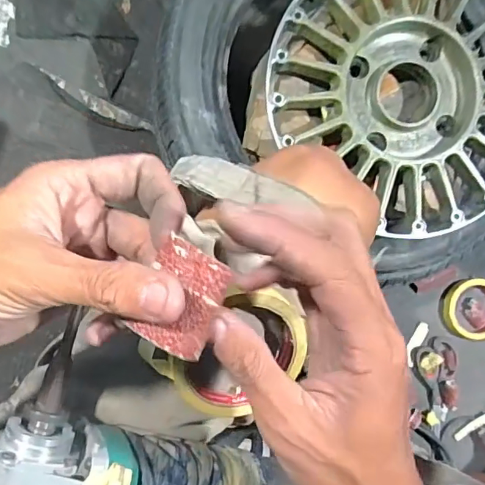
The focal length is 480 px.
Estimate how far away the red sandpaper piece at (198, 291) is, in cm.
19.8
